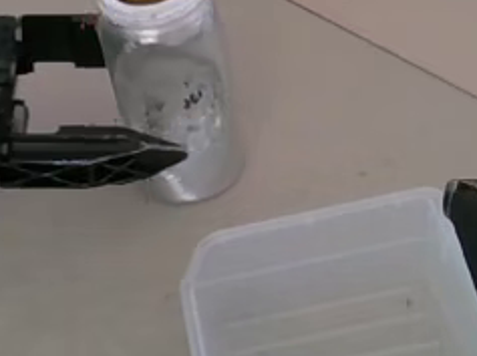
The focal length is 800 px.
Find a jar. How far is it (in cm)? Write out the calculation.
Position in the image: (160, 27)
Edge pixels: (114, 91), (226, 66)
Size in the image = √((226 − 114)² + (91 − 66)²) = 115 px
Actual size ≈ 5.1 cm
Distance = focal length × actual size / size in the image = 800 × 5.1 / 115 = 35.5 cm
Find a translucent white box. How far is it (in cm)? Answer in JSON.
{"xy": [335, 314], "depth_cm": 31.9}
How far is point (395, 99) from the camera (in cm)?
40.6
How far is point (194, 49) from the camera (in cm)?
33.9
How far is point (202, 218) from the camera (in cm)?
37.1
